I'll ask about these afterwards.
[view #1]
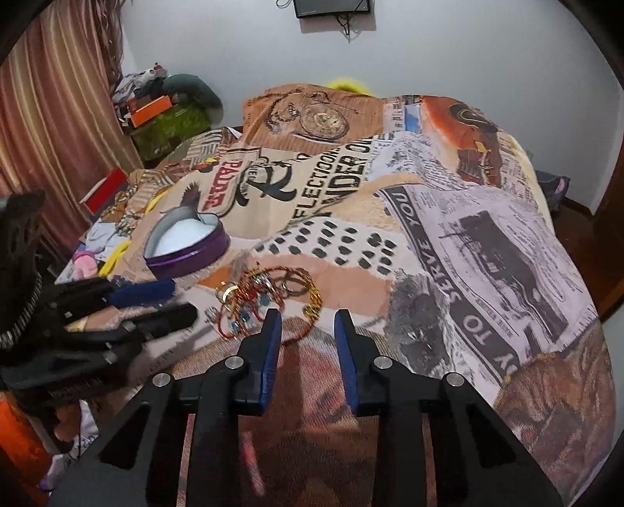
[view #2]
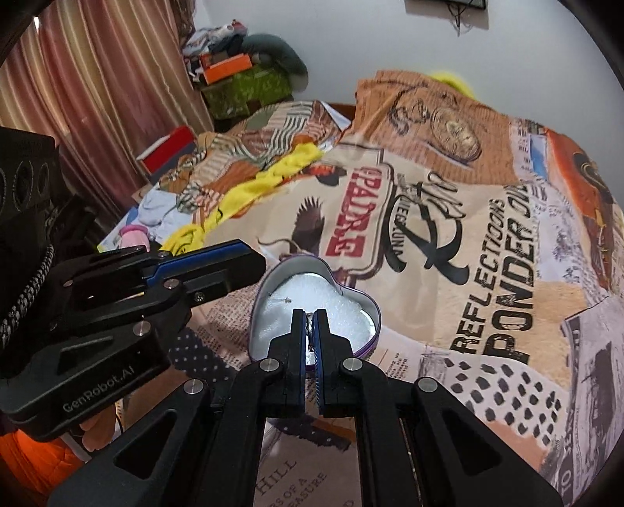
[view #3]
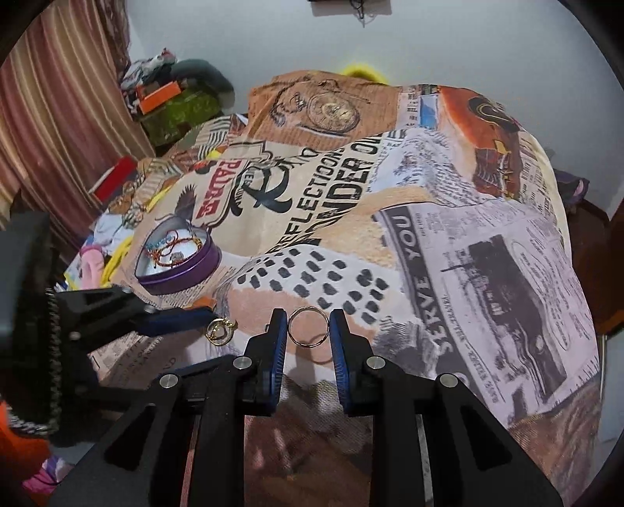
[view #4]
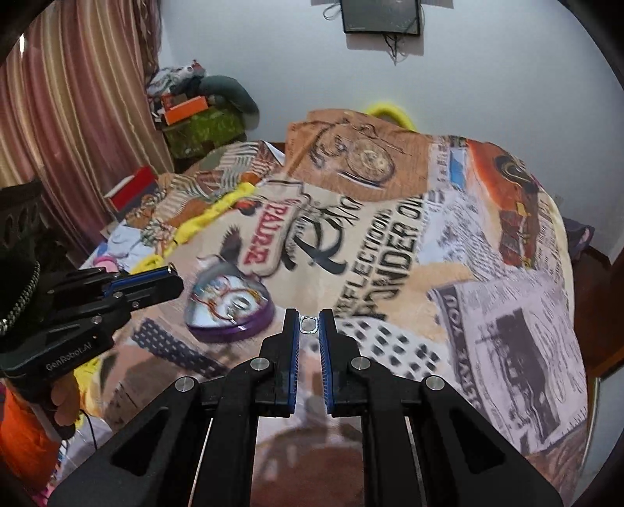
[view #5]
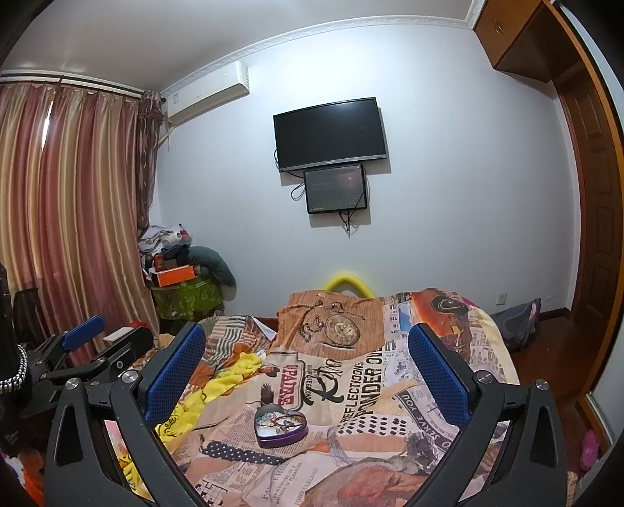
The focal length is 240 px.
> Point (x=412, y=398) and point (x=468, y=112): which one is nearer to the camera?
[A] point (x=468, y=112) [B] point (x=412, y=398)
B
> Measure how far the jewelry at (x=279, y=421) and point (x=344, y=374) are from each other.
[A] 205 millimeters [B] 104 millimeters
A
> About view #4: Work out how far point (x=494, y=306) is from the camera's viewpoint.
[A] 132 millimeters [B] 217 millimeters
B
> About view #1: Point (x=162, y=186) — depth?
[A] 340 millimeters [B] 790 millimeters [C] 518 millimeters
B
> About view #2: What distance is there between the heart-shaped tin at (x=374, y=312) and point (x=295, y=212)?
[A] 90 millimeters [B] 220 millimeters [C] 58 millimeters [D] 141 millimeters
D
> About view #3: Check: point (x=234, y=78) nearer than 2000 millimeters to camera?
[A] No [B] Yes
B
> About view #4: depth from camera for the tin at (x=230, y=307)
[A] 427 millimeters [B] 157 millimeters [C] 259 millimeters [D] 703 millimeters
C
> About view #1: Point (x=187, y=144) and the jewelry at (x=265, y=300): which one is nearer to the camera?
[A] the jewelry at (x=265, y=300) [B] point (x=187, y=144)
A
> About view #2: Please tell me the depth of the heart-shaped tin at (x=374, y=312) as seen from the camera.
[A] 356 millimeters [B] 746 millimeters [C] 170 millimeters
C
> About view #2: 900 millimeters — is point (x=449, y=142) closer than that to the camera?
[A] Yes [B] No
A
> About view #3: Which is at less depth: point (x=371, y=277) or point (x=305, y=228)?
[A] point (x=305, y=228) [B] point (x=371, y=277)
B
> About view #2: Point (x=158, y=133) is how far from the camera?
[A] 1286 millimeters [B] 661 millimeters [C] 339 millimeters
A
